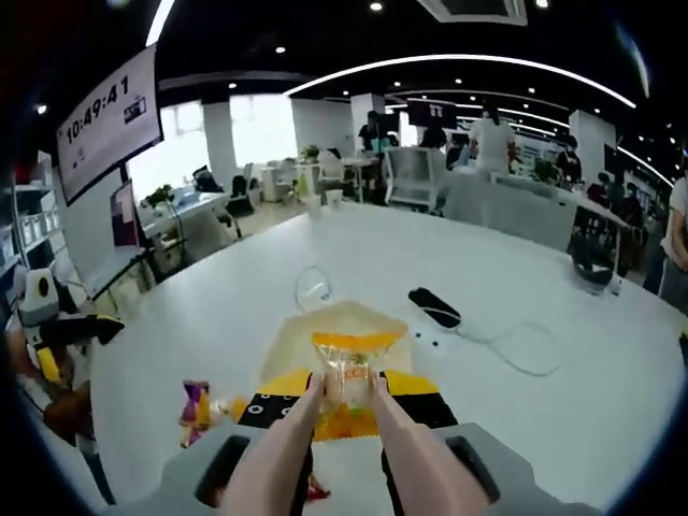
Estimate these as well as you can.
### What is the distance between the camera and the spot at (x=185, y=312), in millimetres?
425 millimetres

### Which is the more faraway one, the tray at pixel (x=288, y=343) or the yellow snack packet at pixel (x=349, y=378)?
The tray

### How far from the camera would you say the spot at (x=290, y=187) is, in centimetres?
428.5 centimetres

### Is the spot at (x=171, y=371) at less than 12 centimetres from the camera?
Nope

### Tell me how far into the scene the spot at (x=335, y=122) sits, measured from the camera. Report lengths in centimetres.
554.2 centimetres

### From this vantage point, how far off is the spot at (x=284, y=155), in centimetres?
491.6 centimetres

